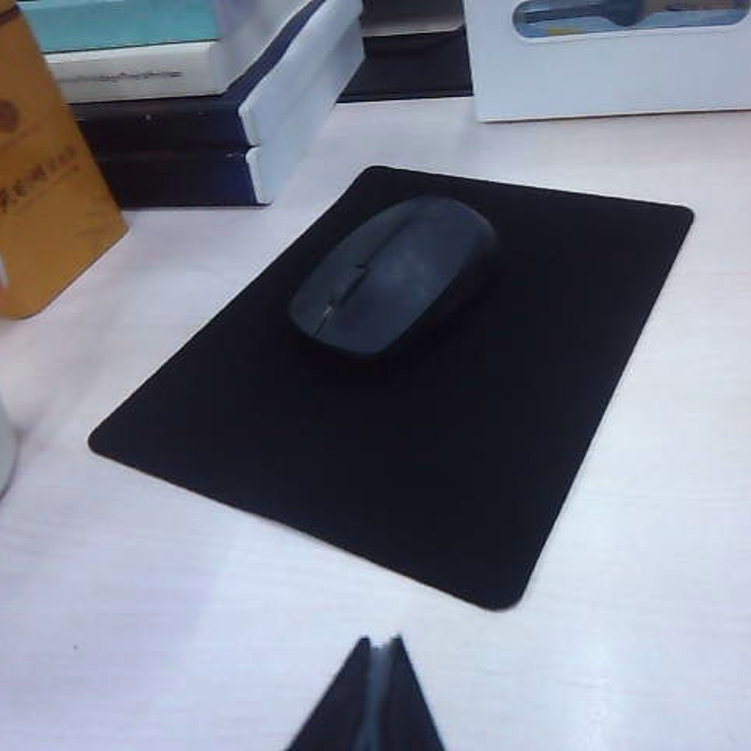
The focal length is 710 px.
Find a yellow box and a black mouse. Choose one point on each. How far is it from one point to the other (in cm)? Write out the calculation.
Yellow box: pixel (14, 155), depth ≈ 32.0 cm
Black mouse: pixel (393, 274), depth ≈ 28.3 cm
Gap across the image ≈ 18.1 cm
Depth gap = 32.0 - 28.3 = 3.7 cm
Distance = √(gap across the image² + depth gap²) = √(18.1² + 3.7²) = 18.5 cm
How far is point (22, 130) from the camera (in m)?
0.321
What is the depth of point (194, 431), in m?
0.274
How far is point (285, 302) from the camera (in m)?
0.325
